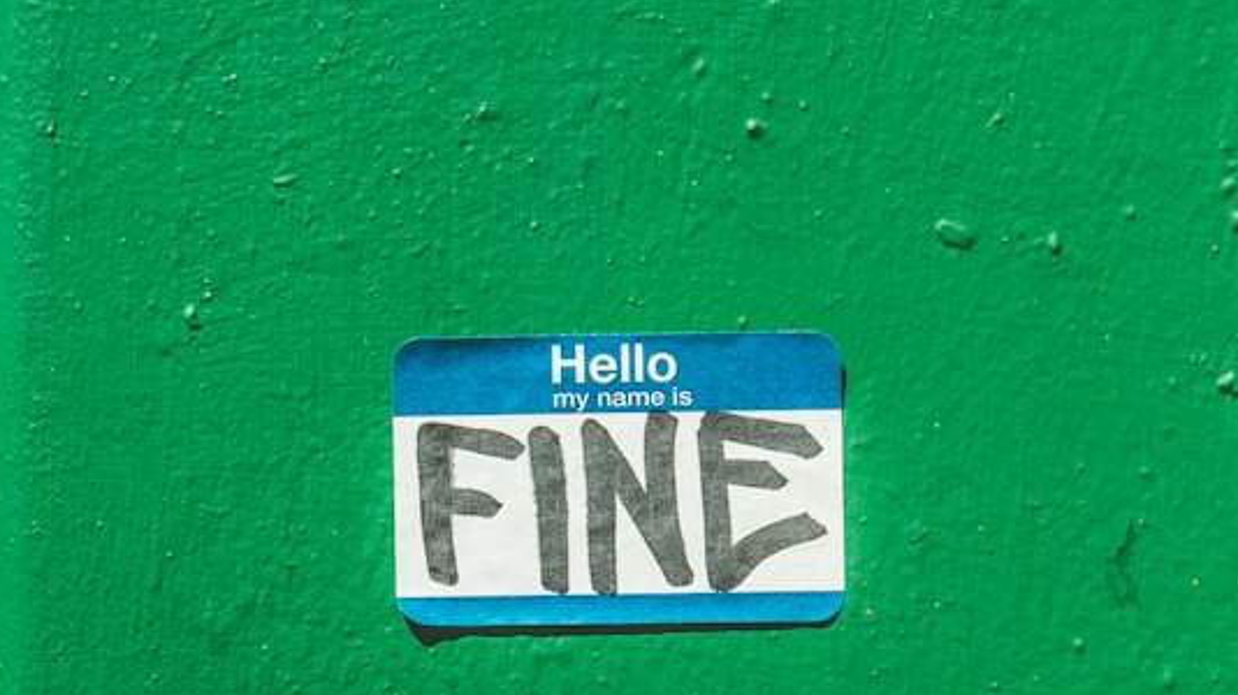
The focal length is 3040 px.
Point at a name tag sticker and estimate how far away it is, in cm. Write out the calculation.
Location: (617, 483)
Edges: (392, 487), (838, 476)
Size in the image = √((838 − 392)² + (487 − 476)²) = 446 px
True size ≈ 9.0 cm
Distance = focal length × true size / size in the image = 3040 × 9.0 / 446 = 61.3 cm
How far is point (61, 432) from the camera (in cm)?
61.8
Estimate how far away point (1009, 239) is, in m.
0.615
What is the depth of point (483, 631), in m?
0.615
